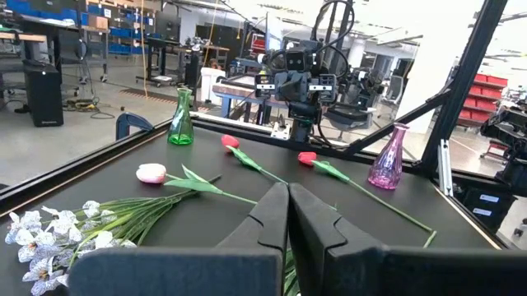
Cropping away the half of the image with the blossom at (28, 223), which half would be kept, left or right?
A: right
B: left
A: right
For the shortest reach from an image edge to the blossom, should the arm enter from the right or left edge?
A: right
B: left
B: left
